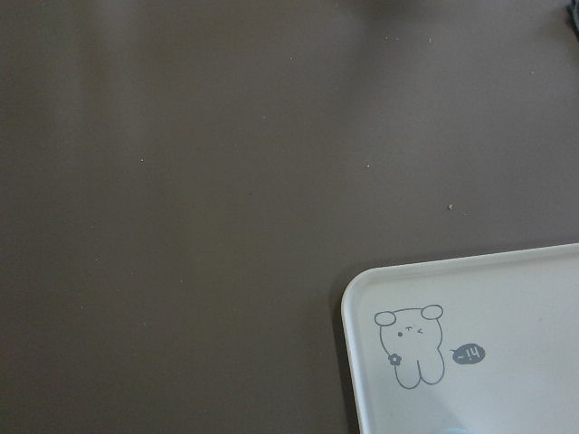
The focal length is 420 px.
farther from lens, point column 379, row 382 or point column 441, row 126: Point column 441, row 126
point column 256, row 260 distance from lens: 359 millimeters
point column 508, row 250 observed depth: 378 millimeters
